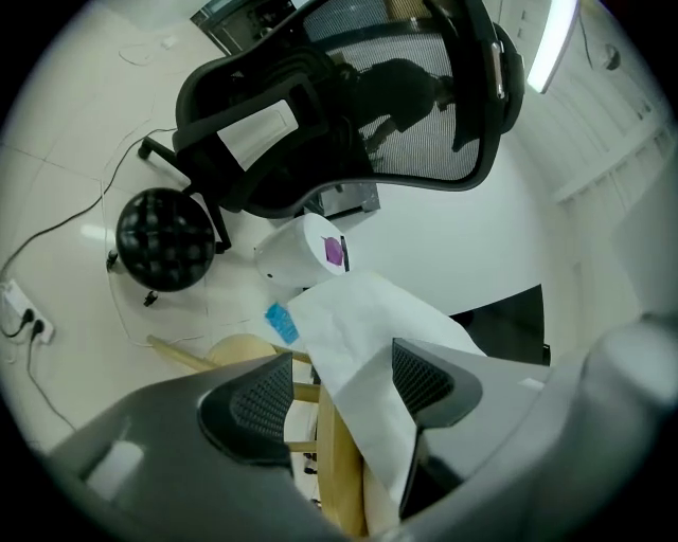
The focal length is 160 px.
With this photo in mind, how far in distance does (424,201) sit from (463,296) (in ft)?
2.801

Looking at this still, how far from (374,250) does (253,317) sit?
1.010 meters

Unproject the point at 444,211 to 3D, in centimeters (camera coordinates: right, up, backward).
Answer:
(86.8, 46.8, -117.8)

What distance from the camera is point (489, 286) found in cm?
101.5

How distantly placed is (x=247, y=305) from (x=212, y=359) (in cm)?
51.1

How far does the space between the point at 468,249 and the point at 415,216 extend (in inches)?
20.35

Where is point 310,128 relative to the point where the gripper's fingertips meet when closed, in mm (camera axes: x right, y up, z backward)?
(-63, 305, -125)

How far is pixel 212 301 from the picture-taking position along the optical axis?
0.614 metres

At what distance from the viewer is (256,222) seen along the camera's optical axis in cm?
104.1

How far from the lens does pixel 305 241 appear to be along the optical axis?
75.7 centimetres

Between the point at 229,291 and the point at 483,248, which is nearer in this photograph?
the point at 229,291

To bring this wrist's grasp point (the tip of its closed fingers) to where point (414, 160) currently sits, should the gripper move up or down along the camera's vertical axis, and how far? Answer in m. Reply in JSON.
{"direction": "up", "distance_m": 0.287}

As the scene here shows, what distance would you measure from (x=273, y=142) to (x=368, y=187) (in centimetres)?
86.0

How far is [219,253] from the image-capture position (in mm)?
694

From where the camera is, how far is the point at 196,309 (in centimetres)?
53.0

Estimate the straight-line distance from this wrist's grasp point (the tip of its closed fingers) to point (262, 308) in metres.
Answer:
0.945

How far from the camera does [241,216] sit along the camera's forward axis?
0.908 m

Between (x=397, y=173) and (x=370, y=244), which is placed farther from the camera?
(x=370, y=244)

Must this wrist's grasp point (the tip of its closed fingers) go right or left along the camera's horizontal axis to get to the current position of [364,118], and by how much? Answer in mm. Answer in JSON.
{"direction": "right", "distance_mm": 40}

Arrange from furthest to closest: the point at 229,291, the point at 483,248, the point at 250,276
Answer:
the point at 483,248
the point at 250,276
the point at 229,291

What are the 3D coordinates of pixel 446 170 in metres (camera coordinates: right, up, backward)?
(0.232, 0.212, -0.286)

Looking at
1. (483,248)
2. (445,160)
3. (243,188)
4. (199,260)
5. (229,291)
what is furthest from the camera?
(483,248)

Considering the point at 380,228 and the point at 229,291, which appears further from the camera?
the point at 380,228

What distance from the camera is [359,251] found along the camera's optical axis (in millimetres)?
1351

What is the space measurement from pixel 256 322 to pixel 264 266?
337 millimetres

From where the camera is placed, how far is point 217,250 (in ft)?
2.232

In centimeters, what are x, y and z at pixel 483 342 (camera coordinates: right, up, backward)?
(76.4, -41.0, -64.4)
